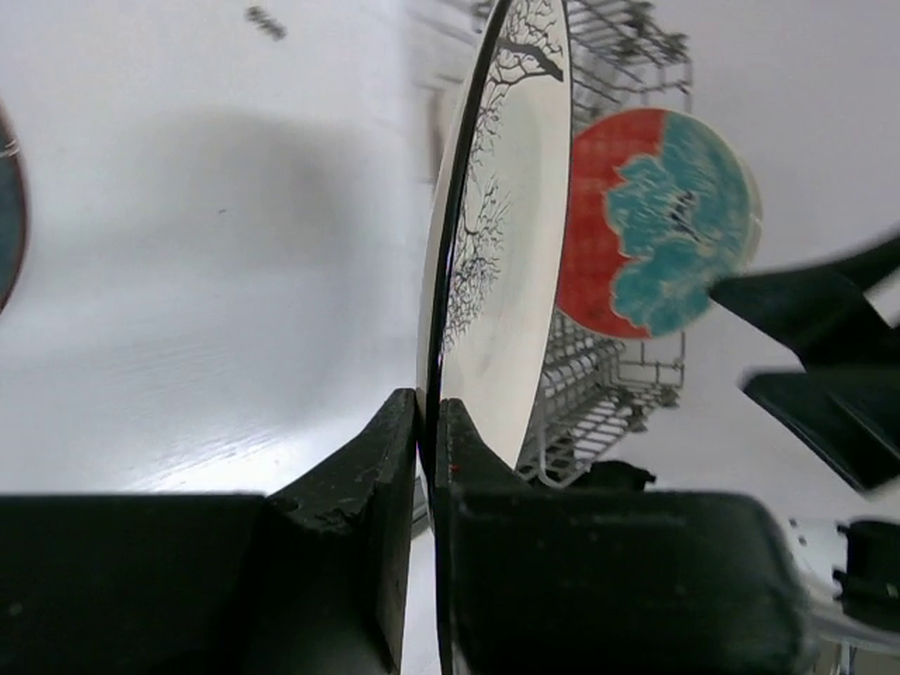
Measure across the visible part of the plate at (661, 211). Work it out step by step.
Real size ≈ 20.6 cm
Edges: (649, 338), (672, 112)
Apparent size = √((672 - 649)² + (338 - 112)²) = 227 px
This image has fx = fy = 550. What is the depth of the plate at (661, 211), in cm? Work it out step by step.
Distance = focal length × real size / apparent size = 550 × 20.6 / 227 = 49.9 cm
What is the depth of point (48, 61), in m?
0.28
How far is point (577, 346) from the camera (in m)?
0.72
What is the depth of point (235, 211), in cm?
37.0
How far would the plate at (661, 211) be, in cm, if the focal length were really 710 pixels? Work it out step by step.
Distance = focal length × real size / apparent size = 710 × 20.6 / 227 = 64.4 cm
